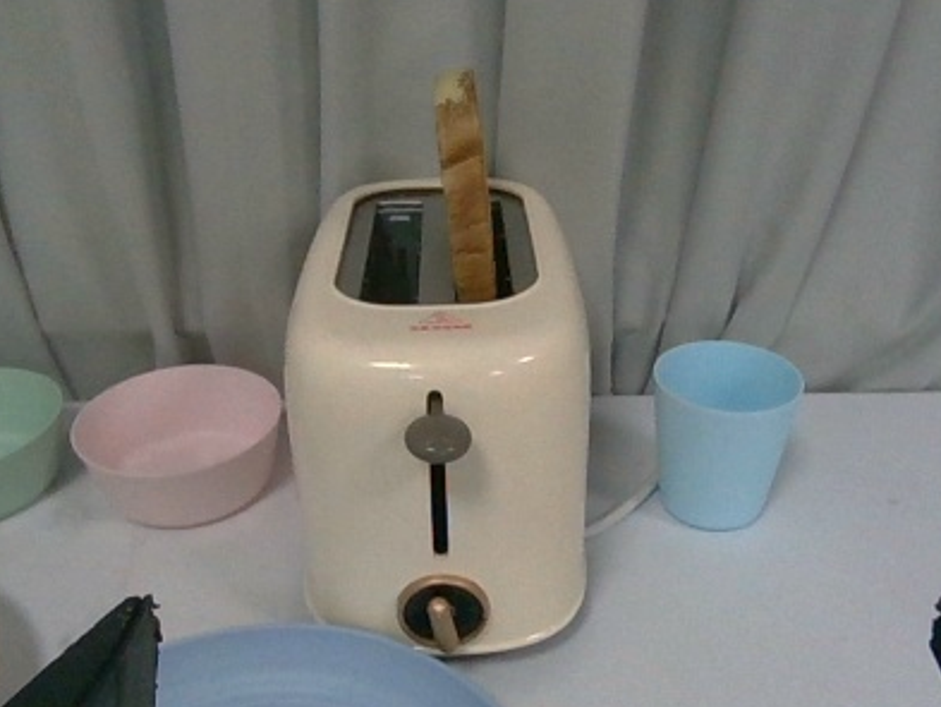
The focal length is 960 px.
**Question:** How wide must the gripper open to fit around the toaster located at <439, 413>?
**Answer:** 12.1 cm

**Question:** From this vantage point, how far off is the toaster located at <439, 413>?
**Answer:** 35.7 cm

